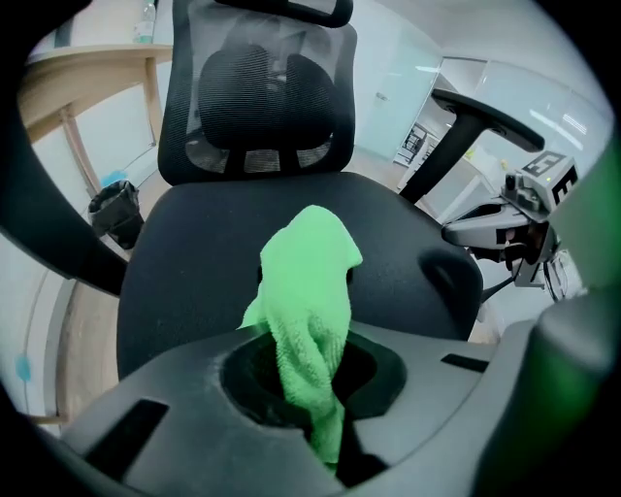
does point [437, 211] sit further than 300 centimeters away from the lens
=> no
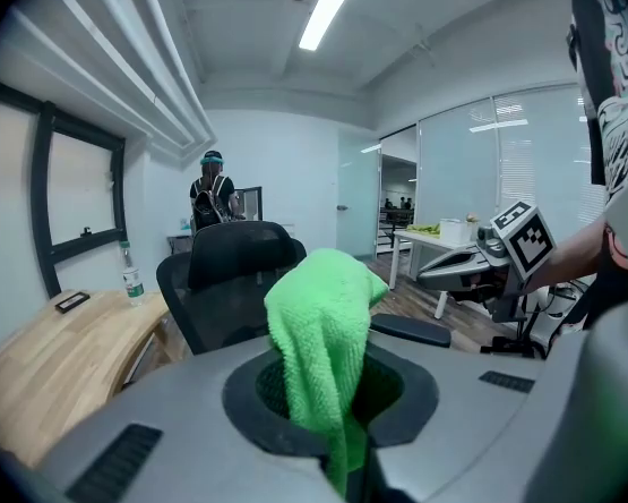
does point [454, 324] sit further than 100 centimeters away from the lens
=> yes
